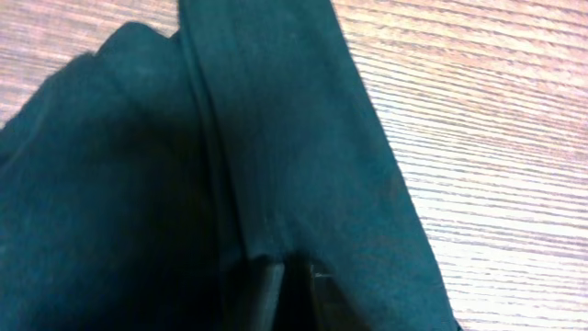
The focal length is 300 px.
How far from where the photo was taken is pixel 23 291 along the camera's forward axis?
0.336 feet

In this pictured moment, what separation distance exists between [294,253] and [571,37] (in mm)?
199

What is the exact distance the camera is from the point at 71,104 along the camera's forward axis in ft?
0.363

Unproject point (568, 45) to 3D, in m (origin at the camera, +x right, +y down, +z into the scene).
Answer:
(0.156, -0.069, 0.169)

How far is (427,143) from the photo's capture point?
0.145m

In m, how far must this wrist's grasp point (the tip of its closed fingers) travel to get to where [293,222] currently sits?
0.028

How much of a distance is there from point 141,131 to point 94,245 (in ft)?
0.147

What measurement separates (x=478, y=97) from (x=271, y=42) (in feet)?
0.360

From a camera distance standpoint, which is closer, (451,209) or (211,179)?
(211,179)

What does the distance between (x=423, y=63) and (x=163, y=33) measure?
121 mm

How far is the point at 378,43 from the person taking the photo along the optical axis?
145 millimetres

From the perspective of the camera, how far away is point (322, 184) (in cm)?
12.4

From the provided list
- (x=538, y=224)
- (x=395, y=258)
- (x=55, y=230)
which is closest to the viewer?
(x=55, y=230)

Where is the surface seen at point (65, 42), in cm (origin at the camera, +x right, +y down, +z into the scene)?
(-9.1, -4.9, 11.7)

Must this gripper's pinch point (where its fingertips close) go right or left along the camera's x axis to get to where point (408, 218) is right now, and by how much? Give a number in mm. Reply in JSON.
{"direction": "right", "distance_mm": 51}

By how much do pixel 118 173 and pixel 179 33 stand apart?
6.1 centimetres

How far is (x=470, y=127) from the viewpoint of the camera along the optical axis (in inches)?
5.93

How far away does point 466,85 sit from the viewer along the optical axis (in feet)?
0.500

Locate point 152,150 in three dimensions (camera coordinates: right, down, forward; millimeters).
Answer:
(-56, -6, 116)

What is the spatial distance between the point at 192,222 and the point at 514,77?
179 millimetres

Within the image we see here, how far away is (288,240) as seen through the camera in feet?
0.393

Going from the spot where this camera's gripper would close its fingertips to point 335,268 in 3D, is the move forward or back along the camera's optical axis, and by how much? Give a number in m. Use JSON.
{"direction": "forward", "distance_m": 0.026}

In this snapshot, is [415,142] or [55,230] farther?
[415,142]

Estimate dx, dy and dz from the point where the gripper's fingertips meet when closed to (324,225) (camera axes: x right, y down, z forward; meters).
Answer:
(0.013, -0.009, 0.027)

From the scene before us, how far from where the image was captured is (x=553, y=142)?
160 mm

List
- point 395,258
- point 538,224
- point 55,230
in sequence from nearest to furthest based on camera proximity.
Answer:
point 55,230 → point 395,258 → point 538,224
